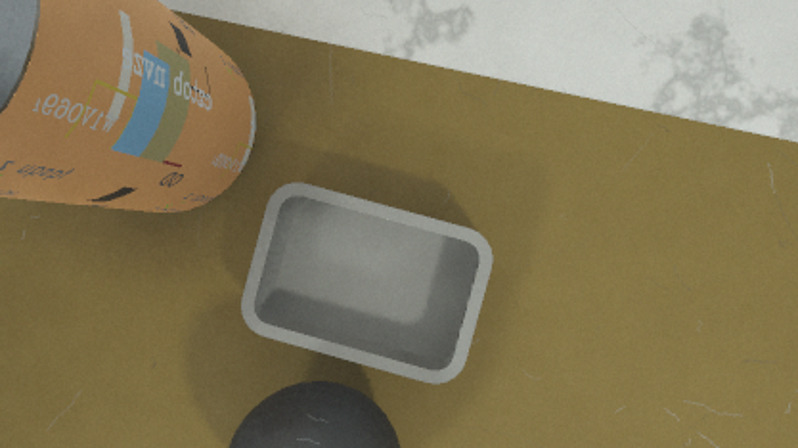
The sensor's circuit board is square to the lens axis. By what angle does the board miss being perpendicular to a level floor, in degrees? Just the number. 83
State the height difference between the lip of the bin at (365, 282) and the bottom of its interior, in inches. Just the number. 0.7
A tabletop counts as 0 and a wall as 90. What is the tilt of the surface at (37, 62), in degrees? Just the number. 89
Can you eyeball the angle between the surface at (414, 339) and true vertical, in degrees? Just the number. 90
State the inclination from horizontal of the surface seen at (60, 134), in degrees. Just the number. 90
